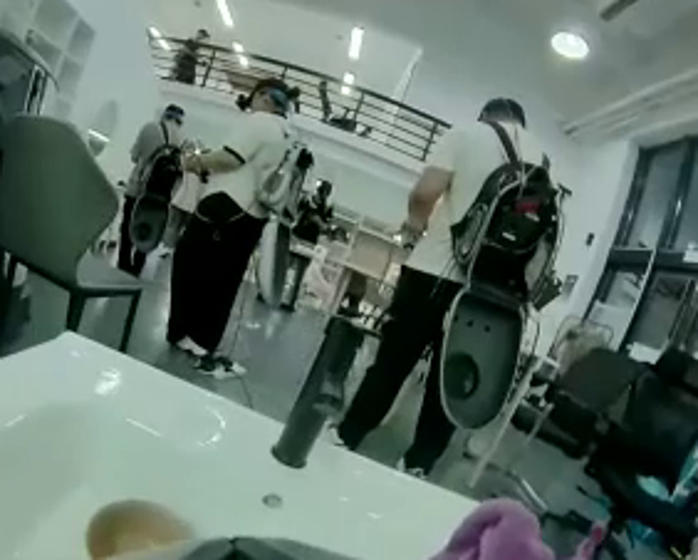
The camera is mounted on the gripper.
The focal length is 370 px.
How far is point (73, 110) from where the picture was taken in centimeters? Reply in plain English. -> Close to 219.7 cm.
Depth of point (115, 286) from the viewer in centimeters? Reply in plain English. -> I'd estimate 94.6 cm.
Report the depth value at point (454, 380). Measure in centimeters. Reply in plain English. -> Somewhere near 113.9 cm.
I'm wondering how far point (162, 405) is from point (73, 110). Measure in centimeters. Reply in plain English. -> It's about 291.8 cm.
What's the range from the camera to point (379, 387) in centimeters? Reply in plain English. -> I'd estimate 134.8 cm.
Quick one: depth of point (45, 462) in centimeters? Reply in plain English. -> That's 20.6 cm.
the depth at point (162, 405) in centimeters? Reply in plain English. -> That's 36.2 cm.
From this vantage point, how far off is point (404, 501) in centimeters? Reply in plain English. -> I'd say 40.3 cm.
